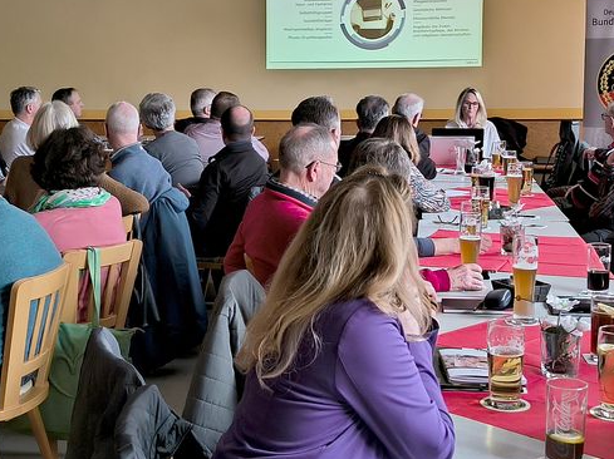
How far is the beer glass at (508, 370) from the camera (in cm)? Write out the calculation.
Edges: (512, 318), (504, 412)
True span: about 20.5 cm
Apparent span = sqrt((512 - 504)^2 + (412 - 318)^2) = 94 px
Focal length: about 980 px
Distance from the camera = focal length * true span / apparent span = 980 * 20.5 / 94 = 213.7 cm
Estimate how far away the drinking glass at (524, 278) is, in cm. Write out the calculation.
Edges: (525, 233), (525, 324)
True span: about 26.6 cm
Apparent span = 324 - 233 = 91 px
Distance from the camera = focal length * true span / apparent span = 980 * 26.6 / 91 = 286.5 cm
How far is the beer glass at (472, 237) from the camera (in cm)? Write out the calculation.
Edges: (470, 211), (470, 264)
True span: about 18.4 cm
Apparent span = 264 - 211 = 53 px
Distance from the camera = focal length * true span / apparent span = 980 * 18.4 / 53 = 340.2 cm
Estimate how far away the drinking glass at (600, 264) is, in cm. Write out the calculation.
Edges: (599, 242), (598, 292)
True span: about 15.8 cm
Apparent span = sqrt((599 - 598)^2 + (292 - 242)^2) = 50 px
Distance from the camera = focal length * true span / apparent span = 980 * 15.8 / 50 = 309.7 cm
